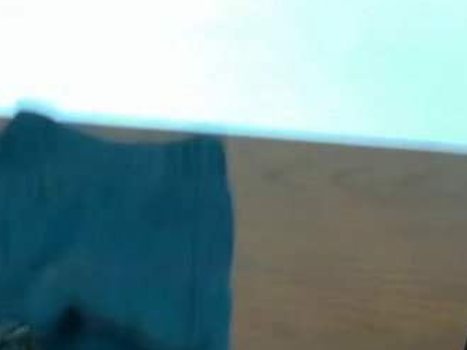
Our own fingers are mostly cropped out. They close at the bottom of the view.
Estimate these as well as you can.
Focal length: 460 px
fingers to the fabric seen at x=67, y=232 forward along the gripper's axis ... 21 cm
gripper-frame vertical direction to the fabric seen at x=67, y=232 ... down
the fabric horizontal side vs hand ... left
